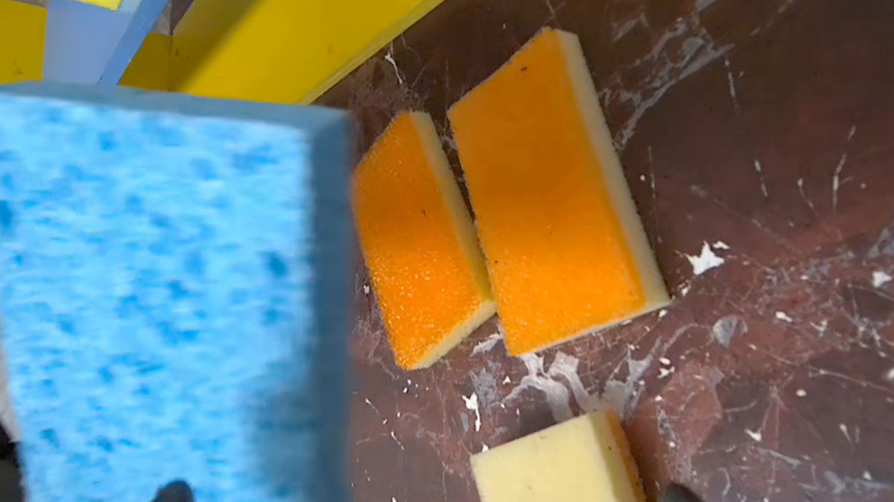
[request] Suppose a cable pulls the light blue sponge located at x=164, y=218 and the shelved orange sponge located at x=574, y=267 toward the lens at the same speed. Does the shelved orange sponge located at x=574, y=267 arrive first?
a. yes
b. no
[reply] b
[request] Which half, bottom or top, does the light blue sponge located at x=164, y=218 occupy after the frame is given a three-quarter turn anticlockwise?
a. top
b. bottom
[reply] a
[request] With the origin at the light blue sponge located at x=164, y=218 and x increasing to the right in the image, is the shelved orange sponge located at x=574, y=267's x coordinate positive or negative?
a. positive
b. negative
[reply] a
